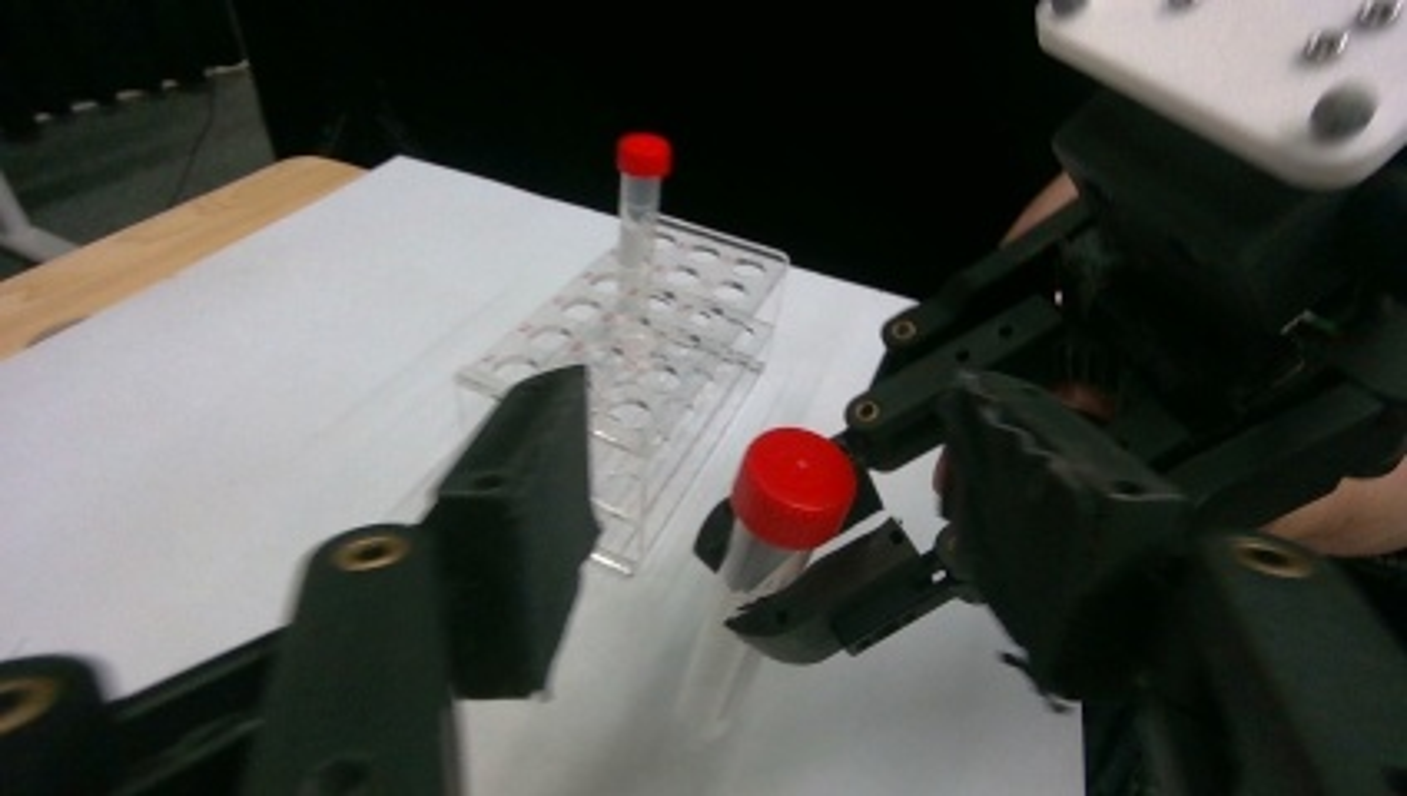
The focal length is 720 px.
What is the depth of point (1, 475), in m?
0.29
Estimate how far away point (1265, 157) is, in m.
0.09
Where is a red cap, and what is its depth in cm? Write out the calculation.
Pixel: (794, 489)
Opposite edges: (773, 545), (814, 436)
Size in the image = sqrt((814 - 773)**2 + (545 - 436)**2) = 116 px
Real size ~ 2.2 cm
Depth = focal length * real size / size in the image = 720 * 2.2 / 116 = 13.7 cm
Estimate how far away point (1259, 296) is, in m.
0.11
